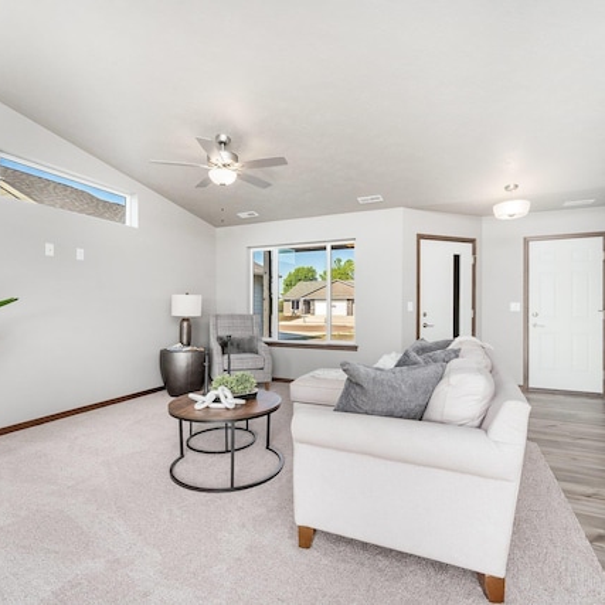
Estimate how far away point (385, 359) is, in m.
3.363
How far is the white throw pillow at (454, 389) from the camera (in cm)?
166.1
